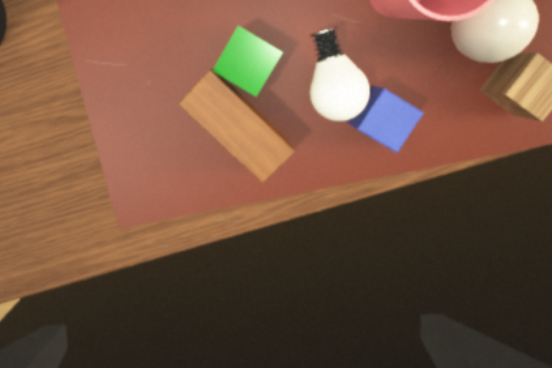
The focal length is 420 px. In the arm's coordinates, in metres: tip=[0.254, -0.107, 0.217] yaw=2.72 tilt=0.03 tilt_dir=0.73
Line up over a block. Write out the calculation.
Block: at (238, 125)
Where the gripper would land: (244, 141)
Offset right in the picture: about -0.005 m
Offset up in the picture: about 0.013 m
Picture right, in the arm's axes = (cos(yaw), sin(yaw)) = (cos(2.72), sin(2.72)) = (-0.912, 0.409)
Picture up, in the arm's axes = (-sin(yaw), cos(yaw)) = (-0.409, -0.912)
Move = offset right * picture right + offset up * picture up = -0.005 * (-0.912, 0.409) + 0.013 * (-0.409, -0.912) = (-0.001, -0.014) m
Goal = tip + move = (0.254, -0.107) + (-0.001, -0.014) = (0.253, -0.121) m
Distance to move = sqrt((-0.001)^2 + (-0.014)^2) = 0.014 m
Lined up already (within 0.02 m)? 0.014 < 0.02, so yes
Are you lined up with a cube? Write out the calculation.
Cube: at (386, 118)
Where the gripper would land: (244, 141)
Offset right in the picture: about 0.128 m
Offset up in the picture: about 0.017 m
Picture right, in the arm's axes = (cos(yaw), sin(yaw)) = (cos(2.72), sin(2.72)) = (-0.912, 0.409)
Picture up, in the arm's axes = (-sin(yaw), cos(yaw)) = (-0.409, -0.912)
Move = offset right * picture right + offset up * picture up = 0.128 * (-0.912, 0.409) + 0.017 * (-0.409, -0.912) = (-0.124, 0.037) m
Goal = tip + move = (0.254, -0.107) + (-0.124, 0.037) = (0.130, -0.070) m
Distance to move = sqrt((-0.124)^2 + 0.037^2) = 0.129 m
Lined up (within 0.02 m)? 0.129 >= 0.02, so no
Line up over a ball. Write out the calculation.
Ball: at (497, 28)
Where the gripper would land: (244, 141)
Offset right in the picture: about 0.209 m
Offset up in the picture: about 0.093 m
Picture right, in the arm's axes = (cos(yaw), sin(yaw)) = (cos(2.72), sin(2.72)) = (-0.912, 0.409)
Picture up, in the arm's axes = (-sin(yaw), cos(yaw)) = (-0.409, -0.912)
Move = offset right * picture right + offset up * picture up = 0.209 * (-0.912, 0.409) + 0.093 * (-0.409, -0.912) = (-0.229, 0.001) m
Goal = tip + move = (0.254, -0.107) + (-0.229, 0.001) = (0.025, -0.106) m
Distance to move = sqrt((-0.229)^2 + 0.001^2) = 0.229 m
Lined up already (within 0.02 m)? 0.229 >= 0.02, so no
